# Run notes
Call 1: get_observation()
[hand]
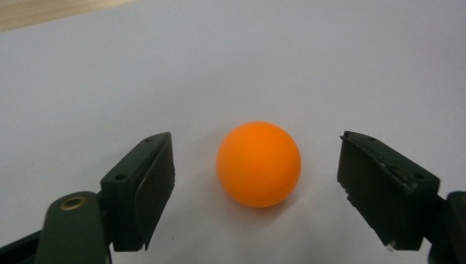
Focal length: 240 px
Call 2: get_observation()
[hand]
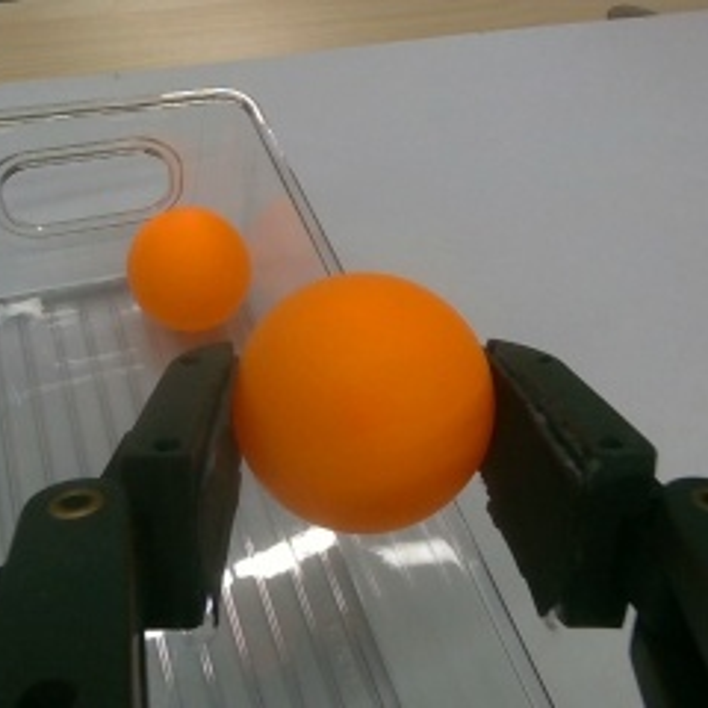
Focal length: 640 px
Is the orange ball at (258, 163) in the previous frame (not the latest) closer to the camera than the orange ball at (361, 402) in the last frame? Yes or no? no
